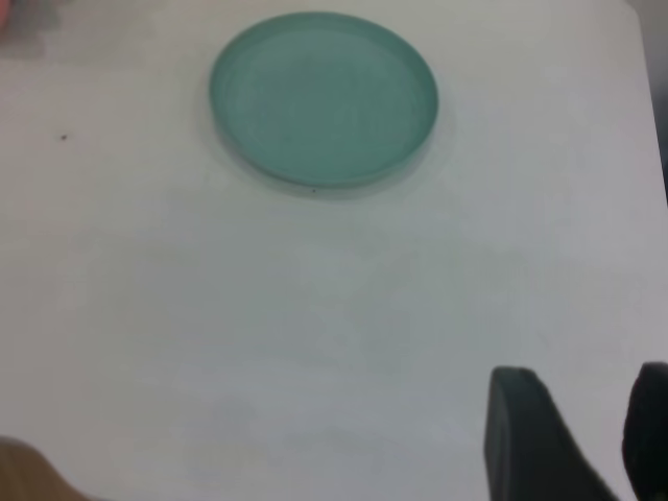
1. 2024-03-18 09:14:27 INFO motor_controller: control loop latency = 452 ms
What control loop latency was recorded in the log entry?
The recorded control loop latency was 452 ms.
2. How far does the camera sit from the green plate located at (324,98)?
58 cm.
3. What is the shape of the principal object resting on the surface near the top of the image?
Round
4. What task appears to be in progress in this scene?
Unclear from this image alone
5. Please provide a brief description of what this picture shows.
The picture shows an empty green plate on a pale tabletop, with dark gripper fingers at the lower right and partly visible objects at the left corners.
